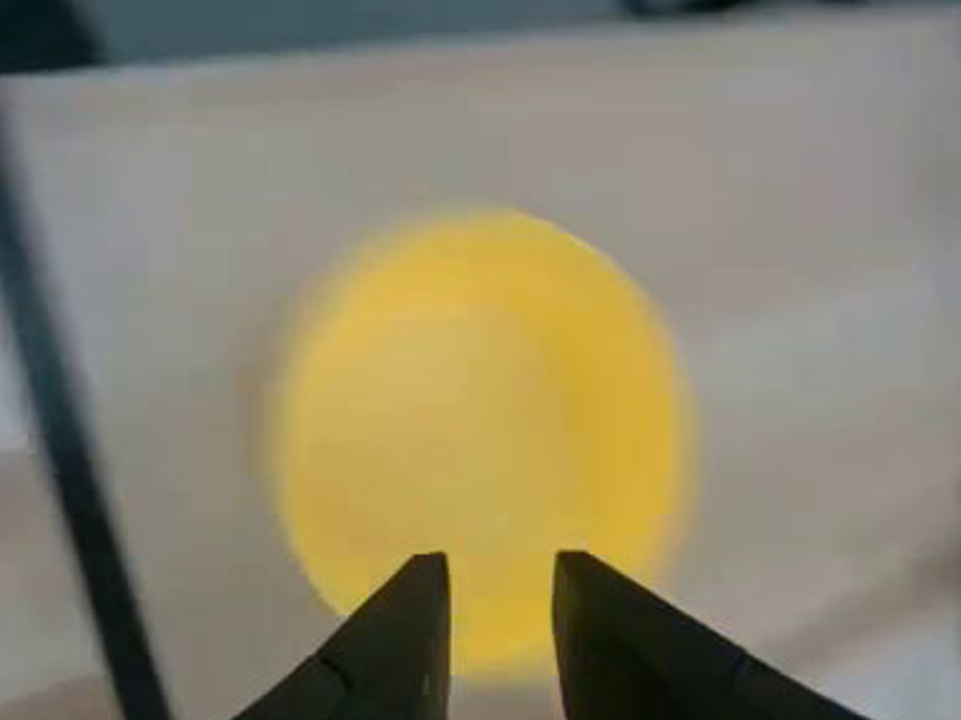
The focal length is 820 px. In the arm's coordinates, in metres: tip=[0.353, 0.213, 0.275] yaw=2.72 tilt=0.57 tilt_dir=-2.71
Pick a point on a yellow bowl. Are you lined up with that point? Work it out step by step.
Yellow bowl: pixel (560, 407)
Spot straight below the gripper: (298, 551)
Gap right in the image ≈ 0.065 m
Gap up in the image ≈ 0.039 m
Image right, in the arm's axes = (cos(yaw), sin(yaw)) = (cos(2.72), sin(2.72)) = (-0.912, 0.409)
Image up, in the arm's axes = (-sin(yaw), cos(yaw)) = (-0.409, -0.912)
Move = gap right × image right + gap up × image up = 0.065 × (-0.912, 0.409) + 0.039 × (-0.409, -0.912) = (-0.075, -0.009) m
New position = tip + move = (0.353, 0.213) + (-0.075, -0.009) = (0.278, 0.204) m
Distance to move = √((-0.075)² + (-0.009)²) = 0.076 m
Lined up (within 0.02 m)? 0.076 ≥ 0.02, so no
